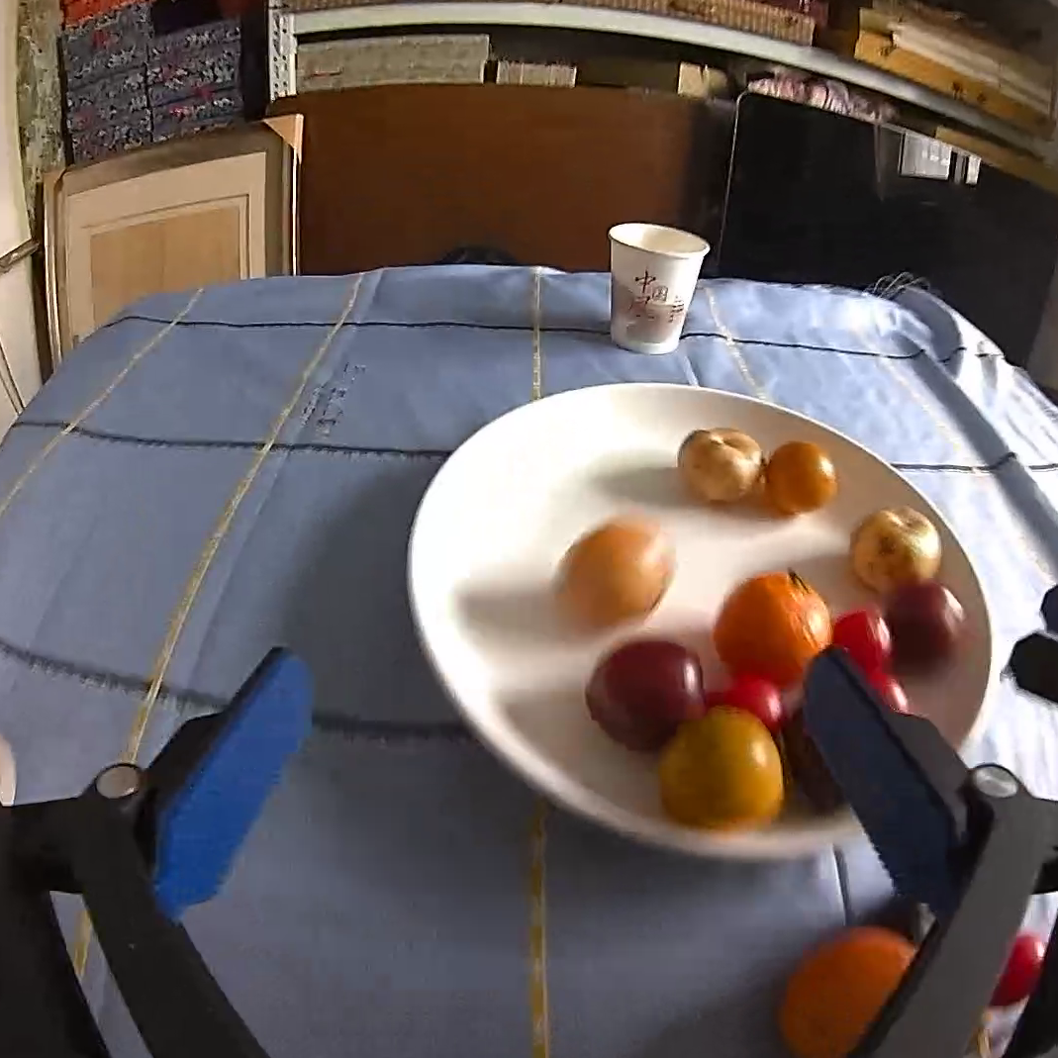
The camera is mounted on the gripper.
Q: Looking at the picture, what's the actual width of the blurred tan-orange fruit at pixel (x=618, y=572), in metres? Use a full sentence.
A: The real width of the blurred tan-orange fruit at pixel (x=618, y=572) is roughly 0.048 m.
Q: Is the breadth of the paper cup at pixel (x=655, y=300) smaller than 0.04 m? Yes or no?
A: no
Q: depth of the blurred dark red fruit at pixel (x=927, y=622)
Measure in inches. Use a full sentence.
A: The z-distance from the camera to the blurred dark red fruit at pixel (x=927, y=622) is 8.3 in.
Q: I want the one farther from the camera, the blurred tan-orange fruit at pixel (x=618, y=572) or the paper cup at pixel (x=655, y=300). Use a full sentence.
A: Comparing the blurred tan-orange fruit at pixel (x=618, y=572) with the paper cup at pixel (x=655, y=300), the object at greater depth is the paper cup.
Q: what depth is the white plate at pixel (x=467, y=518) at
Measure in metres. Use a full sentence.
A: From where the picture was taken, the white plate at pixel (x=467, y=518) is about 0.261 m away.
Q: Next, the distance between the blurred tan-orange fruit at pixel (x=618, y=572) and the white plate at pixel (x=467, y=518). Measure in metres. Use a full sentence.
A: Going straight from the blurred tan-orange fruit at pixel (x=618, y=572) to the white plate at pixel (x=467, y=518) covers 0.074 m.
